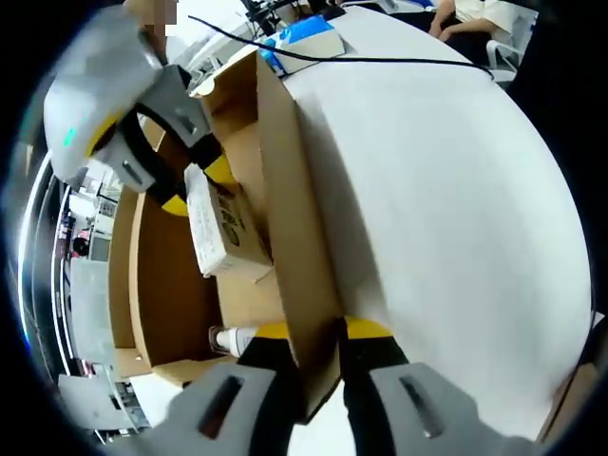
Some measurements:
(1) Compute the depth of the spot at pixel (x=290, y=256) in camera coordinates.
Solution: About 9.5 centimeters.
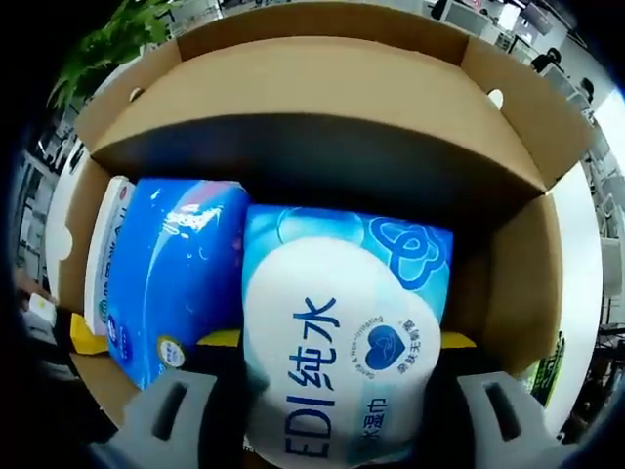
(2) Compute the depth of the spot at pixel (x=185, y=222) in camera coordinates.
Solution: About 7.9 centimeters.
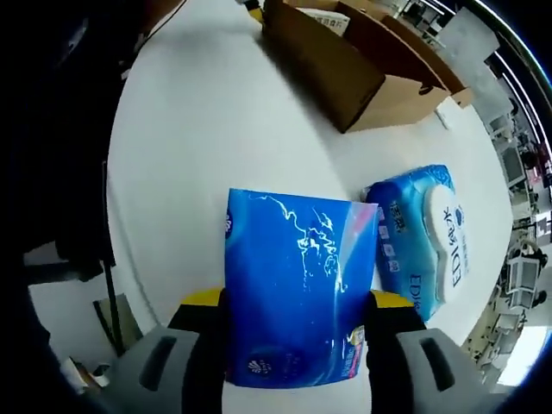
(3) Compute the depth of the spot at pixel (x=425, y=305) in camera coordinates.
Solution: About 11.3 centimeters.
